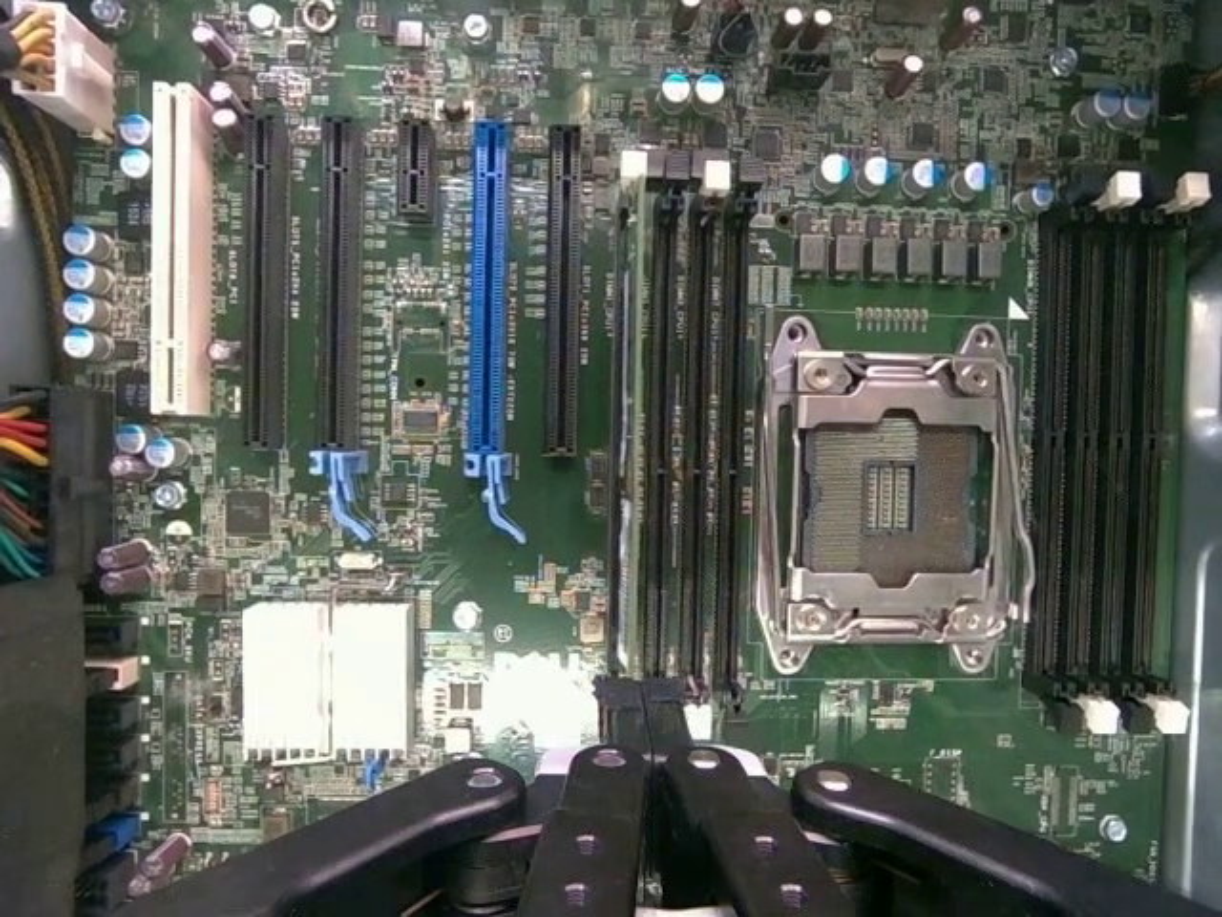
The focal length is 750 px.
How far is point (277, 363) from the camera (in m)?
0.21
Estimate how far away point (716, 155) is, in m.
0.20
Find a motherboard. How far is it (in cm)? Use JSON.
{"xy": [548, 348], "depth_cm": 21.1}
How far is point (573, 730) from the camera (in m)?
0.22
